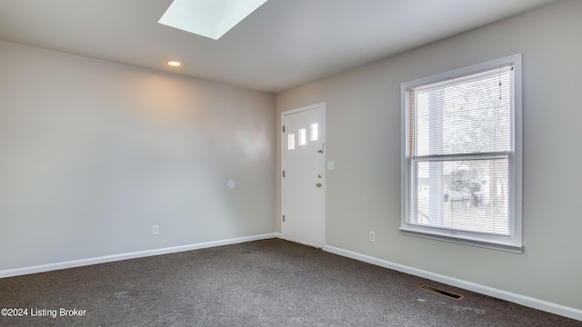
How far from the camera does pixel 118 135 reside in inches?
148

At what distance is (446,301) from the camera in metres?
2.59

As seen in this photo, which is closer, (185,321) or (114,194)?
(185,321)

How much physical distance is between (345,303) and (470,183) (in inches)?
64.1

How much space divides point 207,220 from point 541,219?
3875 millimetres

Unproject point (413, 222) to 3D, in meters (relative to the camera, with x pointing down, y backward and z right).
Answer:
(0.64, -3.26, 1.34)

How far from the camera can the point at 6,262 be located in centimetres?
311

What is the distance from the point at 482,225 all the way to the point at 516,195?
0.40 m

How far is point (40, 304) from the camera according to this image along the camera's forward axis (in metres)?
2.48

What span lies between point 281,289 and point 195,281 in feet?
2.98

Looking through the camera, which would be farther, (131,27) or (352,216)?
(352,216)

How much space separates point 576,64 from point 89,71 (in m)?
4.80

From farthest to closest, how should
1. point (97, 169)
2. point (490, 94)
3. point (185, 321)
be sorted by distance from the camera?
point (97, 169), point (490, 94), point (185, 321)

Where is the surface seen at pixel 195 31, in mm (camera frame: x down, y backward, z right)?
(-1303, -2930, -944)

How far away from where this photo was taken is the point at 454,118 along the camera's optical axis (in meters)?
2.95

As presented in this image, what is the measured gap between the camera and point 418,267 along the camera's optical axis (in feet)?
10.5

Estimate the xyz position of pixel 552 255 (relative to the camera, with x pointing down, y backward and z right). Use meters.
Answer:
(0.73, -2.37, 2.08)

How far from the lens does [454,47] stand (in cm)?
295

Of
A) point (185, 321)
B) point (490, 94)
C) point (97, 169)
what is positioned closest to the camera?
point (185, 321)

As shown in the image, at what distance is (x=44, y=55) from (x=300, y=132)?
3.32 metres

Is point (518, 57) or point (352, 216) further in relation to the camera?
point (352, 216)

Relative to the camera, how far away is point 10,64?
317 centimetres

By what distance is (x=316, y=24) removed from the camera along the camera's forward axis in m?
2.73
